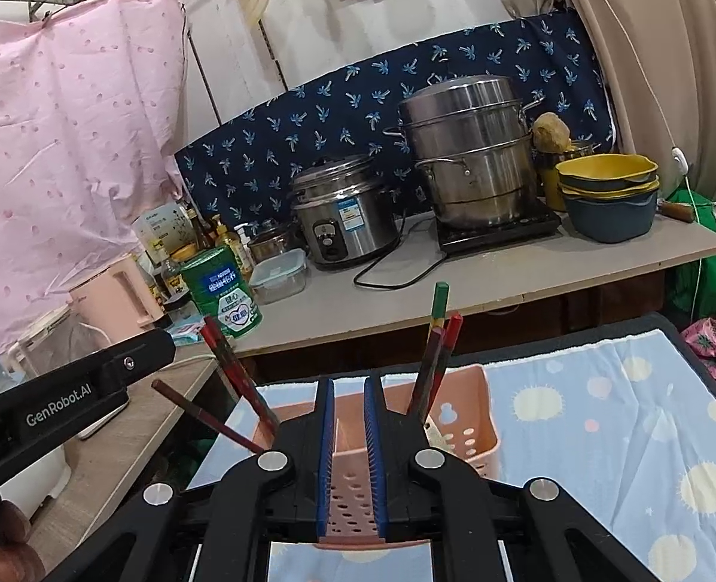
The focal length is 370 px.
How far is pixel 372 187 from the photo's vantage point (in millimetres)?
901

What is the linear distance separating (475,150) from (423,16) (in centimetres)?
66.6

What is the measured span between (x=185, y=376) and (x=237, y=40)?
1.15 meters

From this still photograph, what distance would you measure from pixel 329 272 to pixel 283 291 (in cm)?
14.3

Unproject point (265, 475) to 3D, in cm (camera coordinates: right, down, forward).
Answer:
(-1.9, 3.9, 7.0)

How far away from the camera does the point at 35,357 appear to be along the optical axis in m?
0.57

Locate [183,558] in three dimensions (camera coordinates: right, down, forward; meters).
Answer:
(-0.037, 0.057, 0.057)

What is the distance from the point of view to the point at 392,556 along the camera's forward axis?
272 mm

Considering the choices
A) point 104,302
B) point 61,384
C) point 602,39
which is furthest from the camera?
point 602,39

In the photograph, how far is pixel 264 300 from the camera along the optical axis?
35.09 inches

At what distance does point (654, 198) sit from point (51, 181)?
4.530ft

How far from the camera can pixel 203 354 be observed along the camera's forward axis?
0.69 m

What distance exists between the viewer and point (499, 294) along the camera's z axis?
599 millimetres

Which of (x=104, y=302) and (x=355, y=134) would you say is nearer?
(x=104, y=302)

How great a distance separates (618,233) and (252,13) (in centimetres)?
109.9

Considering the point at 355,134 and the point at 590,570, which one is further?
the point at 355,134

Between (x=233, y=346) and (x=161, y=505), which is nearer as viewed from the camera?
(x=161, y=505)

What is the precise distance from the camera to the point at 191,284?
2.399 feet

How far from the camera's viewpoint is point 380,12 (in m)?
0.96

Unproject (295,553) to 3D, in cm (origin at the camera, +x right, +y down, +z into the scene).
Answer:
(-6.0, 25.9, 29.6)

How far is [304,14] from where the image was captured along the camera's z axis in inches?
39.09

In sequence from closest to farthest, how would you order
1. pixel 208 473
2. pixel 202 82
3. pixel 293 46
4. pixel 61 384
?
1. pixel 61 384
2. pixel 208 473
3. pixel 293 46
4. pixel 202 82

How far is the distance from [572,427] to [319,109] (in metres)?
1.05
